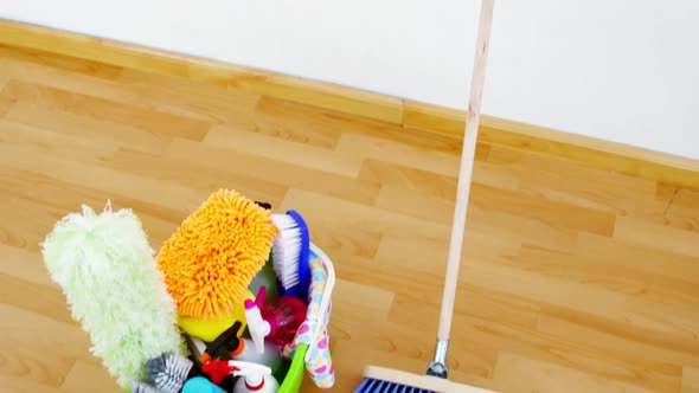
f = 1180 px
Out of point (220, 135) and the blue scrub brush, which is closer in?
blue scrub brush
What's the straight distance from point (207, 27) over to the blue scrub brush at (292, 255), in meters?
0.84
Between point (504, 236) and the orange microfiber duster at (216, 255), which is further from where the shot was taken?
point (504, 236)
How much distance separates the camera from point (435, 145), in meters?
2.61
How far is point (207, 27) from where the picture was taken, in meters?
2.65
